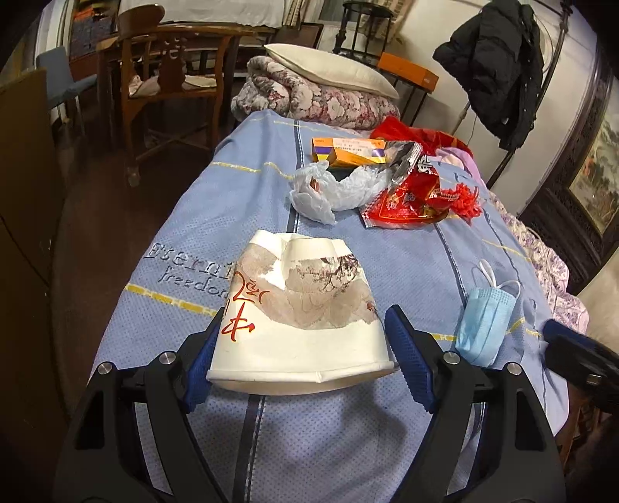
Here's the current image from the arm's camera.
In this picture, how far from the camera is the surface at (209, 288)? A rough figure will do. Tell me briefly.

The depth of the surface at (209, 288) is 0.14 m.

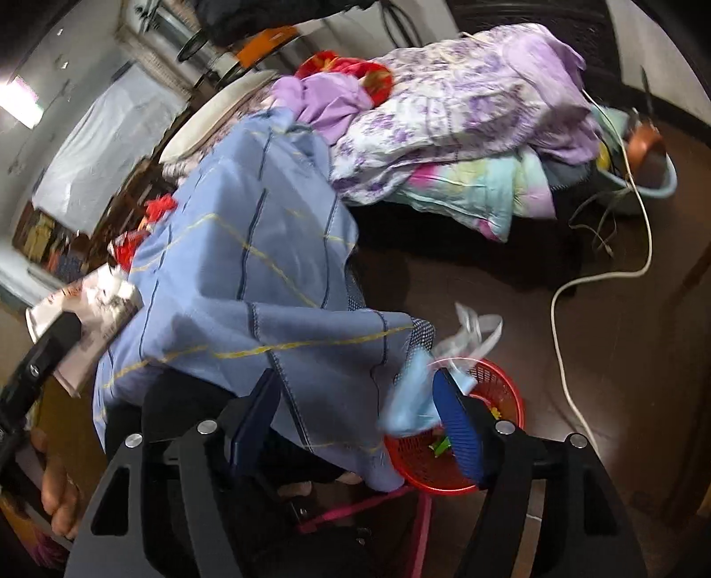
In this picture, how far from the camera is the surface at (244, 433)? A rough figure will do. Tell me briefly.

The depth of the surface at (244, 433) is 0.07 m.

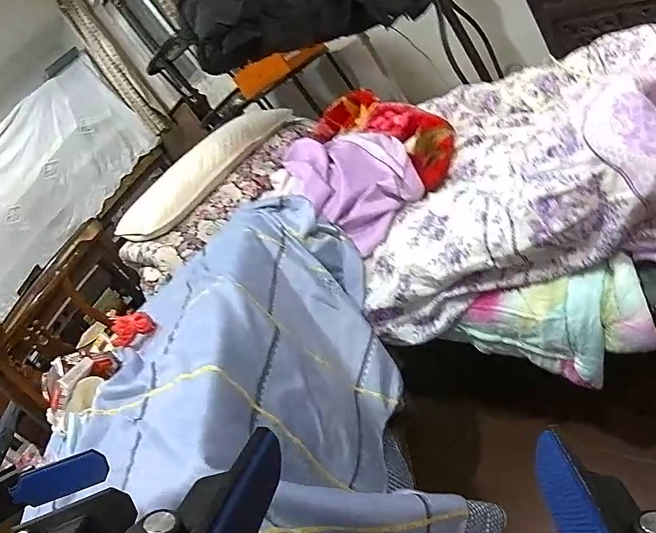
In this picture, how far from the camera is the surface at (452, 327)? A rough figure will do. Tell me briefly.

The depth of the surface at (452, 327) is 0.58 m.

